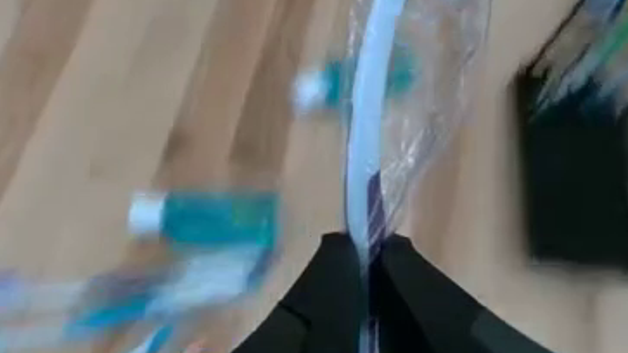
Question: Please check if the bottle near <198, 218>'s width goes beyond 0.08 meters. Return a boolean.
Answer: False

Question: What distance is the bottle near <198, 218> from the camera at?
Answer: I'd estimate 0.351 meters.

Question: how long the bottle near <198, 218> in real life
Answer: I'd guess 0.096 meters.

